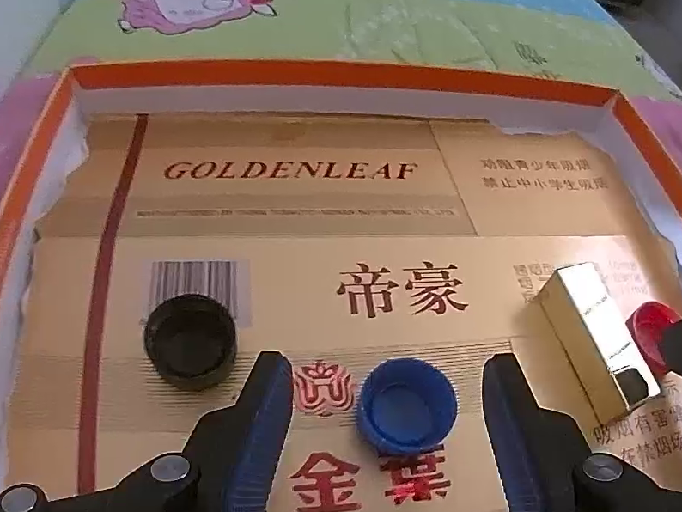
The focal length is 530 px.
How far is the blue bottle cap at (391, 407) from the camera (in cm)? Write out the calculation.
Physical size ≈ 3.1 cm
Opposite edges: (356, 407), (456, 407)
Apparent size = 456 − 356 = 100 px
Depth = focal length × physical size / apparent size = 530 × 3.1 / 100 = 16.4 cm
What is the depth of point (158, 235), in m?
0.19
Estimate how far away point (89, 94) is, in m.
0.23
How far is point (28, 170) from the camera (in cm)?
17.5
